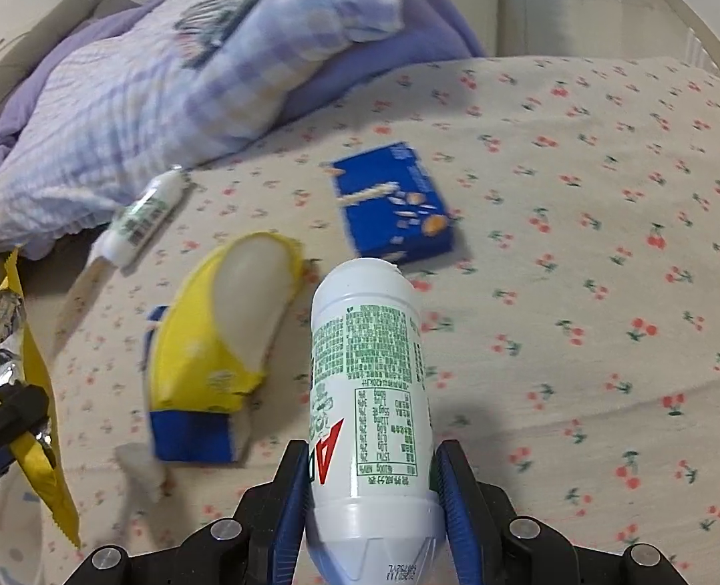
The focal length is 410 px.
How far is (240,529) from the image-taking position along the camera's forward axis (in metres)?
0.072

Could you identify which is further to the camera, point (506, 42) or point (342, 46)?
point (506, 42)

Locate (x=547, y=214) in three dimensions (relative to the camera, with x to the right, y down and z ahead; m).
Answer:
(0.117, -0.052, 0.238)

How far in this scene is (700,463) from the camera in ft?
0.446

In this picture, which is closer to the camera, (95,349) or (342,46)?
(342,46)

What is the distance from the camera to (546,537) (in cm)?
6.6

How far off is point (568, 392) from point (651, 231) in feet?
0.397

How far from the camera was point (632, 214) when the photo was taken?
8.55 inches

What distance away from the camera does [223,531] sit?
71 mm

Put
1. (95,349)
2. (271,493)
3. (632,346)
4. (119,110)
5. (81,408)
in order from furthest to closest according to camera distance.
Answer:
(119,110) → (95,349) → (81,408) → (632,346) → (271,493)

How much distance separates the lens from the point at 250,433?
22.8cm

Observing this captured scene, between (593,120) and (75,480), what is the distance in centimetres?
51.6

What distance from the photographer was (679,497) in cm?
13.3

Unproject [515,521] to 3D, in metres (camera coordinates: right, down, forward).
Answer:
(0.032, 0.047, 0.072)

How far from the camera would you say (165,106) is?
39.4 centimetres

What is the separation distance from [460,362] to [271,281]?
110mm

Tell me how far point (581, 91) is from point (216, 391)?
1.142ft

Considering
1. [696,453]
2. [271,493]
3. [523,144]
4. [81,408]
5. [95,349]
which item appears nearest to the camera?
[271,493]

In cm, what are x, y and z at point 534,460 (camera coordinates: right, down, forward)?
(8.3, 7.8, 17.0)

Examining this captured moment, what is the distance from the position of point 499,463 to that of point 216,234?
282mm

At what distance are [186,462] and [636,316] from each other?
0.285 m

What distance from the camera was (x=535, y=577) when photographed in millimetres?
55

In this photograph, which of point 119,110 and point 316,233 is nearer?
point 316,233
